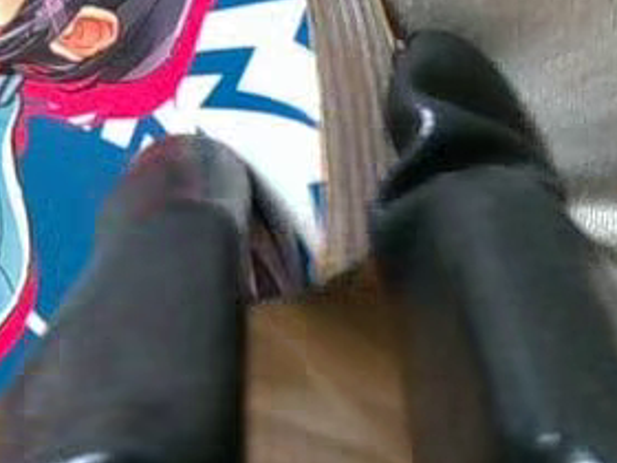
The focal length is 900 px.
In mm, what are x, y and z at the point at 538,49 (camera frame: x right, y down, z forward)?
(23, -18, 89)

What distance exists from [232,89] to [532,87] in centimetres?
3.4

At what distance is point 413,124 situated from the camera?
8.7 centimetres

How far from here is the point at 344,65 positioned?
9.7cm

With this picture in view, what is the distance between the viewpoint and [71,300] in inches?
2.72

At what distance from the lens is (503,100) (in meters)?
0.087

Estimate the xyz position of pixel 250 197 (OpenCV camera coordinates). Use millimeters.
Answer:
(-7, -4, 101)

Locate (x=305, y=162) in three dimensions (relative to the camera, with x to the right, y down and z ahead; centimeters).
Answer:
(-0.1, -0.8, 9.9)

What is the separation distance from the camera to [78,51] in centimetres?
11.2

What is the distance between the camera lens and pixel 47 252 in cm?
12.1

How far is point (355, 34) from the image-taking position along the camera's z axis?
9.7 centimetres

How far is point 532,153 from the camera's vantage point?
0.084 meters

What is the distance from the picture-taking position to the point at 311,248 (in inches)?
3.95
